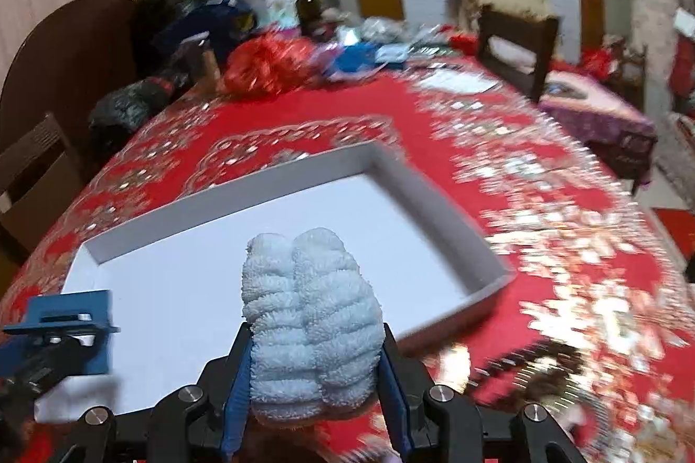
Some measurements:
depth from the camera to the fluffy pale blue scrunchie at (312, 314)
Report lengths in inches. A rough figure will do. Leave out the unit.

4

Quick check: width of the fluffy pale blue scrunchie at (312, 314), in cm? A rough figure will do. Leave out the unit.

5

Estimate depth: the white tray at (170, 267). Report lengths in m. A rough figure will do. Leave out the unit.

0.29

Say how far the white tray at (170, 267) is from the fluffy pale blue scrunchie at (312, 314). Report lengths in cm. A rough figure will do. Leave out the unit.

22

